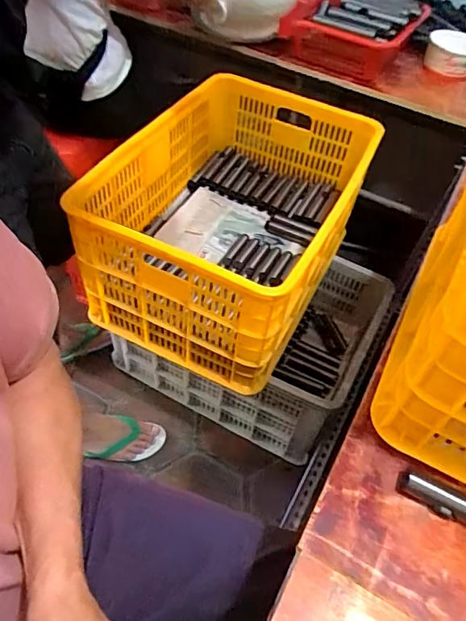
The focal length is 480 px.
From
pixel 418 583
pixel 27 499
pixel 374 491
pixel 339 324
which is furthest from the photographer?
pixel 339 324

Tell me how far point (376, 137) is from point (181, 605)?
973mm

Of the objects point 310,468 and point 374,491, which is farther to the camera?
point 310,468

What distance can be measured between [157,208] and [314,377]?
554mm

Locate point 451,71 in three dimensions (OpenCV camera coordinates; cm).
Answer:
(50.3, -55.1, 109.9)

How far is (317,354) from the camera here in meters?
1.231

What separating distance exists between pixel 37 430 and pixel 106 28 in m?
0.943

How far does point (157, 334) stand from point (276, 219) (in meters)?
0.405

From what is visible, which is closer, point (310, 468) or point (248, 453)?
point (310, 468)

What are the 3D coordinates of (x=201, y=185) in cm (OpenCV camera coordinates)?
(-7.8, -30.7, 116.9)

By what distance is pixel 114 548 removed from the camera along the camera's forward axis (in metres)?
0.576

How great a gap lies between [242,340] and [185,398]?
1.478 ft

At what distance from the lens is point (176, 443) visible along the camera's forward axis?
1.190m

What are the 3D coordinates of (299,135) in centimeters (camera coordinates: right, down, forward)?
(15.9, -41.9, 114.1)

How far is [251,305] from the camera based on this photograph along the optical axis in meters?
0.754

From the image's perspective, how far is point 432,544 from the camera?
46.4cm

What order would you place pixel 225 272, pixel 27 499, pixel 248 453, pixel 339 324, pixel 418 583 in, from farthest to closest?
pixel 339 324, pixel 248 453, pixel 225 272, pixel 418 583, pixel 27 499

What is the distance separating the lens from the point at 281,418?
3.477 ft

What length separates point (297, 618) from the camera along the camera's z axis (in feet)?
1.364

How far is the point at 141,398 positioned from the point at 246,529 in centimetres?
70.7

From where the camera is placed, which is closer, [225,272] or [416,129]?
[225,272]

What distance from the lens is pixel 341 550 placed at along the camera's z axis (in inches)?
17.78
